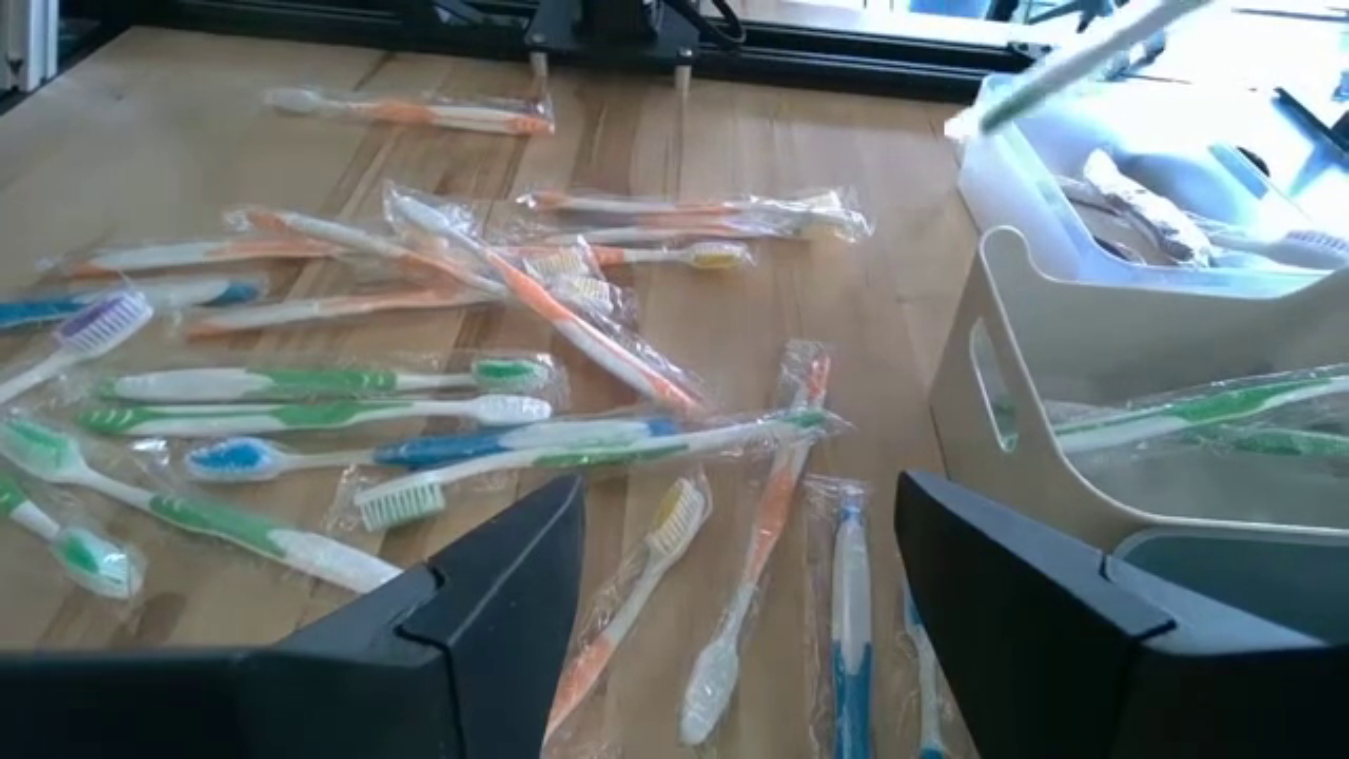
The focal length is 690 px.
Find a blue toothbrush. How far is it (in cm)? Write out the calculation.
Position in the image: (237, 460)
Edge pixels: (186, 462), (636, 440)
Span in the image = √((636 − 186)² + (462 − 440)²) = 451 px
True span ≈ 16.6 cm
Depth = focal length × true span ÷ span in the image = 690 × 16.6 ÷ 451 = 25.4 cm
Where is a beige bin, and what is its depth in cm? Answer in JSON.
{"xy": [1088, 344], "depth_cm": 31.8}
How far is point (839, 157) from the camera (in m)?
0.460
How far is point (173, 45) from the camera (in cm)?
48.7
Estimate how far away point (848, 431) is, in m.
0.301
